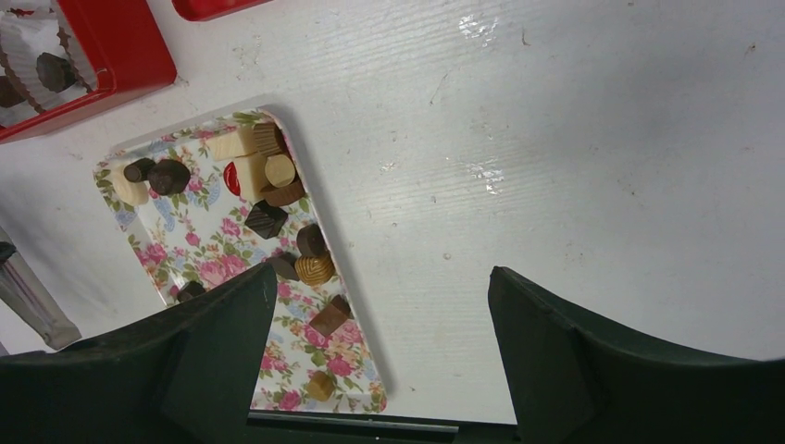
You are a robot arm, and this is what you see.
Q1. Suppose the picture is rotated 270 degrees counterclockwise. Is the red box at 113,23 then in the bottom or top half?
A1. top

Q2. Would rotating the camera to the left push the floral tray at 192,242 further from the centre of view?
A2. no

